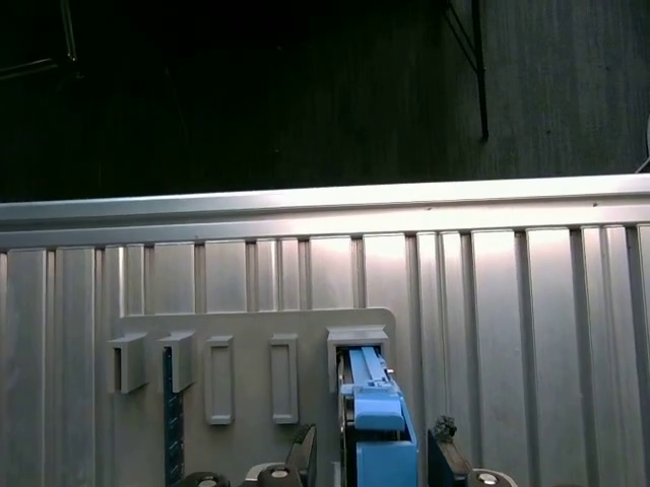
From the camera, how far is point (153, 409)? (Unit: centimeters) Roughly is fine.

29 cm.

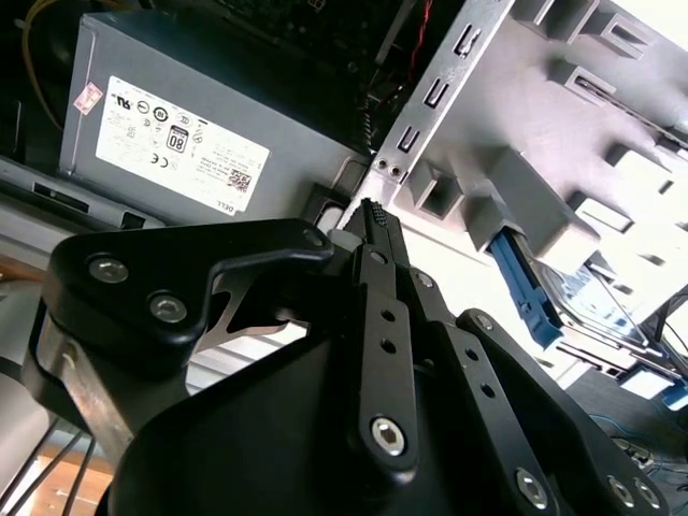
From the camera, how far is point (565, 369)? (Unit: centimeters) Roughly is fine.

49 cm.

